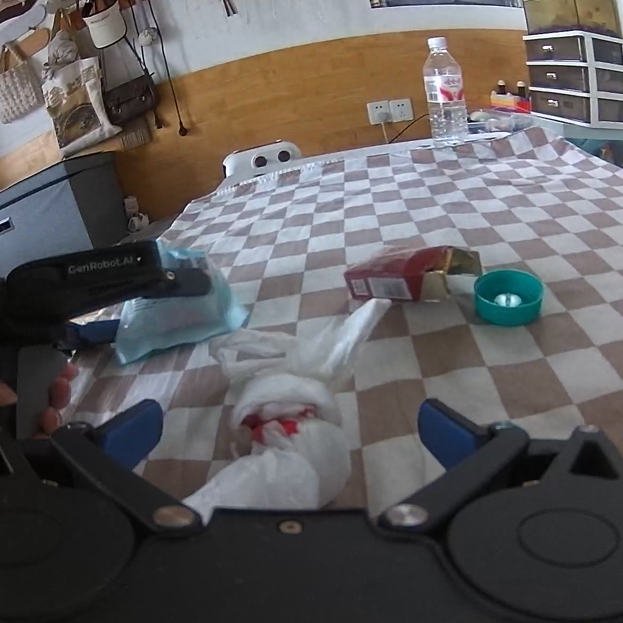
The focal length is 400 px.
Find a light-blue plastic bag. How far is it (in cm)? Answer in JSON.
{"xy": [150, 325], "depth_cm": 29.4}
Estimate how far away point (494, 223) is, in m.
0.371
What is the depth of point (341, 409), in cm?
20.9
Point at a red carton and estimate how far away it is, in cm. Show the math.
Position in the image: (399, 272)
Edges: (413, 248), (413, 301)
Size in pixels = 301 - 248 = 53 px
True size: about 3.5 cm
Distance from the camera = focal length * true size / size in pixels = 400 * 3.5 / 53 = 26.4 cm
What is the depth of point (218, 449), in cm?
20.0
